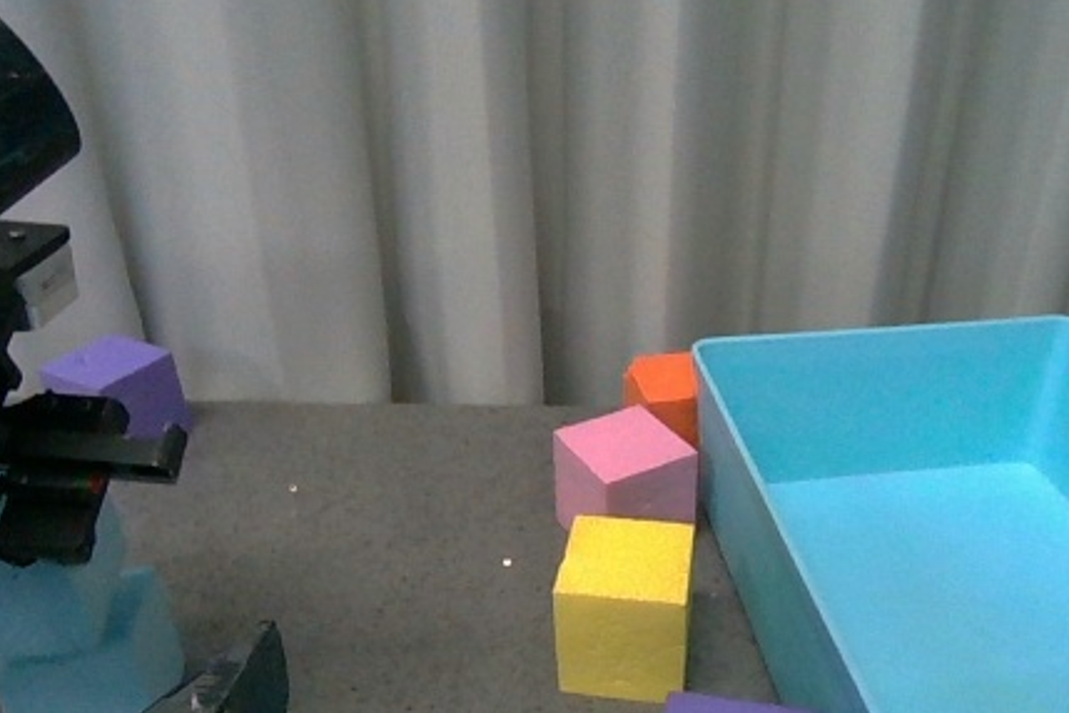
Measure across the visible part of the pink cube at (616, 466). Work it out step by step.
Physical size: about 7.7 cm
Edges: (557, 469), (696, 463)
Size in pixels = sqrt((696 - 557)^2 + (469 - 463)^2) = 139 px
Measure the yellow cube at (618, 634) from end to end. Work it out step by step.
Physical size: about 8.1 cm
Edges: (615, 697), (626, 520)
Size in pixels = sqrt((626 - 615)^2 + (697 - 520)^2) = 177 px
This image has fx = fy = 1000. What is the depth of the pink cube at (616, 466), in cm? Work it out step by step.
Distance = focal length * physical size / size in pixels = 1000 * 7.7 / 139 = 55.4 cm
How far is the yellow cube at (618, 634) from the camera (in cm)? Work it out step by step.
Distance = focal length * physical size / size in pixels = 1000 * 8.1 / 177 = 45.8 cm
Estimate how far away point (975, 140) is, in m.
0.671
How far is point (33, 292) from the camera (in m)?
0.330
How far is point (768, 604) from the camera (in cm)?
45.5
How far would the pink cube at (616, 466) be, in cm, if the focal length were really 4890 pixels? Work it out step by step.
Distance = focal length * physical size / size in pixels = 4890 * 7.7 / 139 = 270.9 cm
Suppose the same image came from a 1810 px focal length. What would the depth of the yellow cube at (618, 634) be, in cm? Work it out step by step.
Distance = focal length * physical size / size in pixels = 1810 * 8.1 / 177 = 82.8 cm
